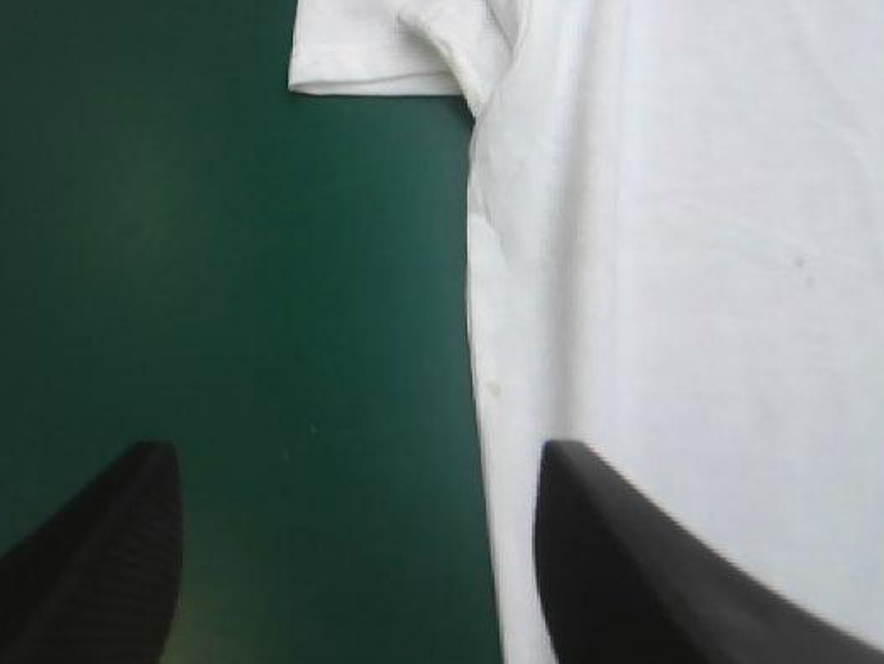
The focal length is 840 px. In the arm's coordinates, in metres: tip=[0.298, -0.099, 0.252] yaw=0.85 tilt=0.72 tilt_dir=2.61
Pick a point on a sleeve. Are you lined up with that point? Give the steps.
Sleeve: pixel (380, 17)
Spot straight below the gripper: (449, 541)
Gap right in the image ≈ -0.014 m
Gap up in the image ≈ 0.210 m
Image right, in the arm's axes = (cos(yaw), sin(yaw)) = (cos(0.85), sin(0.85)) = (0.660, 0.751)
Image up, in the arm's axes = (-sin(yaw), cos(yaw)) = (-0.751, 0.660)
Move = gap right × image right + gap up × image up = -0.014 × (0.660, 0.751) + 0.210 × (-0.751, 0.660) = (-0.167, 0.128) m
New position = tip + move = (0.298, -0.099) + (-0.167, 0.128) = (0.131, 0.029) m
Length of the move = √((-0.167)² + 0.128²) = 0.210 m
Lined up (within 0.02 m)? 0.210 ≥ 0.02, so no
